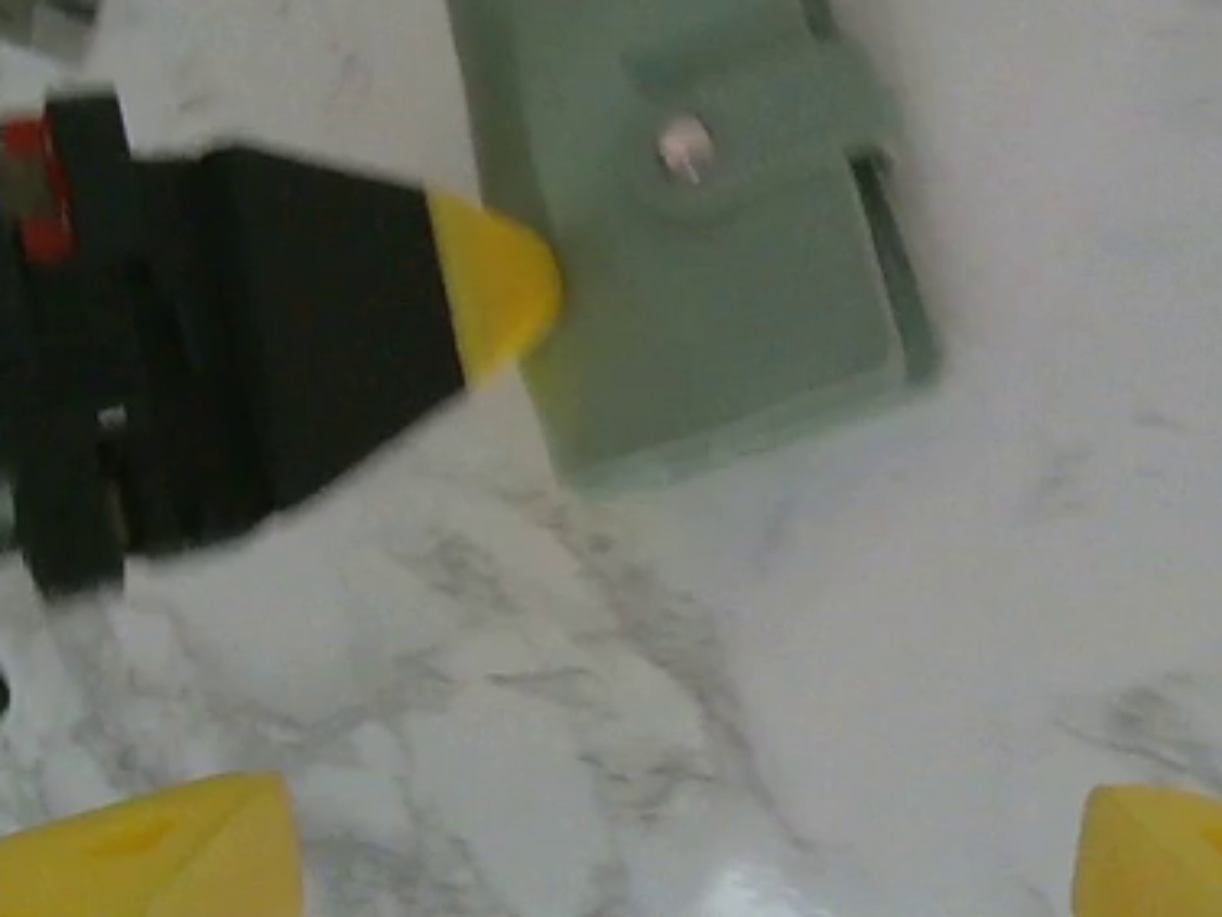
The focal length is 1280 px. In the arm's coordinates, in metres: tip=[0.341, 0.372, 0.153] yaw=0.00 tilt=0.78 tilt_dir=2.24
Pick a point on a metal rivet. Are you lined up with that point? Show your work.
Metal rivet: at (684, 141)
Spot straight below the gripper: (1128, 682)
Error right in the image ~ -0.067 m
Error up in the image ~ 0.094 m
Image right, in the arm's axes = (cos(yaw), sin(yaw)) = (cos(0.00), sin(0.00)) = (1.000, 0.000)
Image up, in the arm's axes = (-sin(yaw), cos(yaw)) = (0.000, 1.000)
Move = error right * image right + error up * image up = -0.067 * (1.000, 0.000) + 0.094 * (0.000, 1.000) = (-0.067, 0.094) m
Target = tip + move = (0.341, 0.372) + (-0.067, 0.094) = (0.274, 0.466) m
Length of the move = sqrt((-0.067)**2 + 0.094**2) = 0.115 m
Lined up (within 0.02 m)? 0.115 >= 0.02, so no
